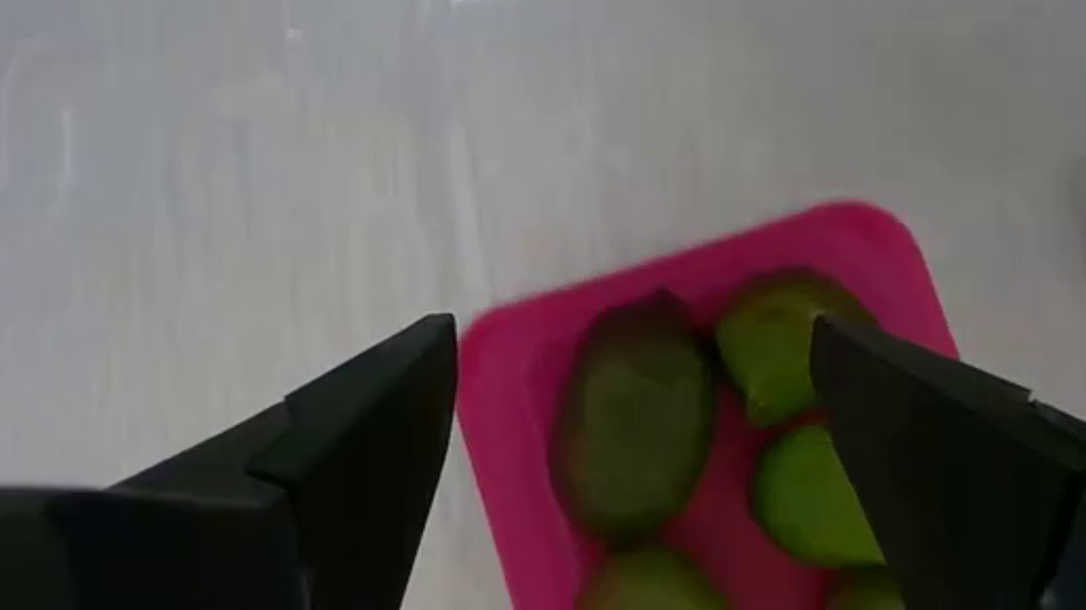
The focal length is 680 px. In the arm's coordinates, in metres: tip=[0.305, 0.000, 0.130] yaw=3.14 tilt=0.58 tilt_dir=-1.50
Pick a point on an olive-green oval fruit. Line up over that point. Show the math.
Olive-green oval fruit: at (636, 411)
Going straight down, the gripper lands at: (629, 373)
Error right in the picture: about 0.002 m
Error up in the picture: about -0.010 m
Picture right, in the arm's axes = (cos(yaw), sin(yaw)) = (cos(3.14), sin(3.14)) = (-1.000, 0.002)
Picture up, in the arm's axes = (-sin(yaw), cos(yaw)) = (-0.002, -1.000)
Move = error right * picture right + error up * picture up = 0.002 * (-1.000, 0.002) + (-0.010) * (-0.002, -1.000) = (-0.002, 0.010) m
Goal = tip + move = (0.305, 0.000) + (-0.002, 0.010) = (0.303, 0.010) m
Length of the move = sqrt((-0.002)^2 + 0.010^2) = 0.010 m
Already lined up (within 0.02 m)? 0.010 < 0.02, so yes
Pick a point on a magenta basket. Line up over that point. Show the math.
Magenta basket: at (847, 238)
Going straight down, the gripper lands at: (629, 373)
Error right in the picture: about 0.063 m
Error up in the picture: about 0.038 m
Picture right, in the arm's axes = (cos(yaw), sin(yaw)) = (cos(3.14), sin(3.14)) = (-1.000, 0.002)
Picture up, in the arm's axes = (-sin(yaw), cos(yaw)) = (-0.002, -1.000)
Move = error right * picture right + error up * picture up = 0.063 * (-1.000, 0.002) + 0.038 * (-0.002, -1.000) = (-0.063, -0.038) m
Goal = tip + move = (0.305, 0.000) + (-0.063, -0.038) = (0.242, -0.038) m
Length of the move = sqrt((-0.063)^2 + (-0.038)^2) = 0.074 m
Already lined up (within 0.02 m)? 0.074 >= 0.02, so no
